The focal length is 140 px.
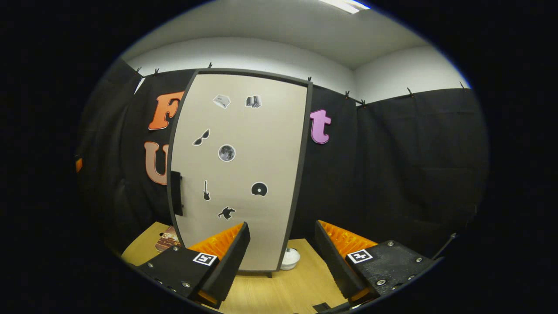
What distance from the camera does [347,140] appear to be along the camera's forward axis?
1050mm

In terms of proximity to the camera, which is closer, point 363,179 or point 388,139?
point 388,139

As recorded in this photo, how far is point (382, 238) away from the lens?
615 mm

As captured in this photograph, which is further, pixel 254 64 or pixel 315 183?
pixel 254 64

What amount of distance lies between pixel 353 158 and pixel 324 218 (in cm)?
61.3

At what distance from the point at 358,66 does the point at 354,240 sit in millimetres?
2823

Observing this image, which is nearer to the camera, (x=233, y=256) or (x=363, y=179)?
(x=233, y=256)

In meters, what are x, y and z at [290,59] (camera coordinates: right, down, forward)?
(0.138, -1.607, 1.488)

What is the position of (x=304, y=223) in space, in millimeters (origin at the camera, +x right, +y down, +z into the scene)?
(188, 548, 961)

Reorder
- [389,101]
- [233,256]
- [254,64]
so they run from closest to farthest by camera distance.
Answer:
[233,256] → [389,101] → [254,64]

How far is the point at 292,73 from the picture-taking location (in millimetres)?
1529

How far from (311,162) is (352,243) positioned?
884 millimetres

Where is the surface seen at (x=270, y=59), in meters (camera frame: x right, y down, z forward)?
(-0.132, -1.457, 1.348)

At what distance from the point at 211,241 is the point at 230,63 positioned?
1829mm

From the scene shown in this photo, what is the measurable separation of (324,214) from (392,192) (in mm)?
564

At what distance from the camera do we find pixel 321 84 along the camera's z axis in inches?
67.18

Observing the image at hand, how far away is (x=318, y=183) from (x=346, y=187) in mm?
304

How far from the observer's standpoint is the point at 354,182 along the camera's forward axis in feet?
3.467

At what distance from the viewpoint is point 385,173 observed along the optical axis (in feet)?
2.573

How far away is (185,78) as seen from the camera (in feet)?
2.311

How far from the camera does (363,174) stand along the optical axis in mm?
986

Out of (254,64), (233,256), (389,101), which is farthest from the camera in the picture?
(254,64)

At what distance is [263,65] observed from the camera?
4.387 ft
